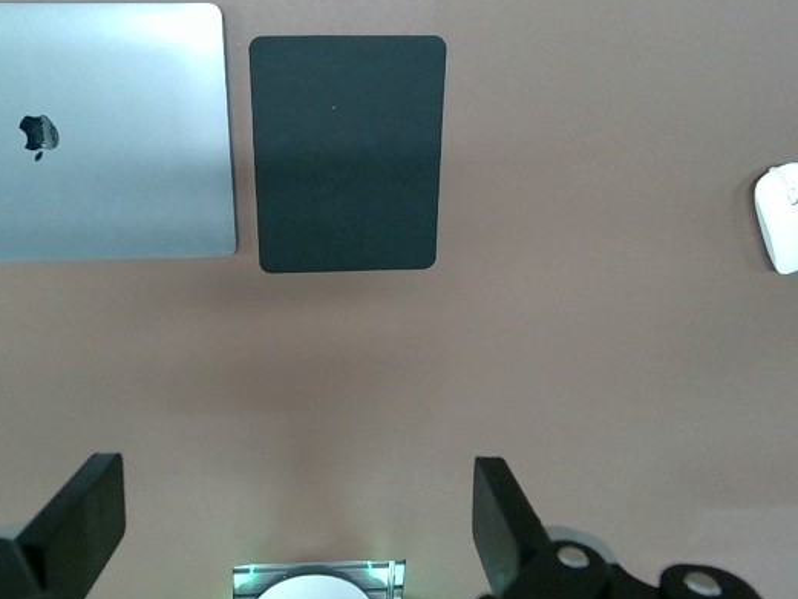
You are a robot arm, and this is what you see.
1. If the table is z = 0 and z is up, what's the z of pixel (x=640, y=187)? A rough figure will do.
roughly 0 cm
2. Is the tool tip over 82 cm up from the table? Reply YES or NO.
NO
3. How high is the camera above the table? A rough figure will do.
roughly 51 cm
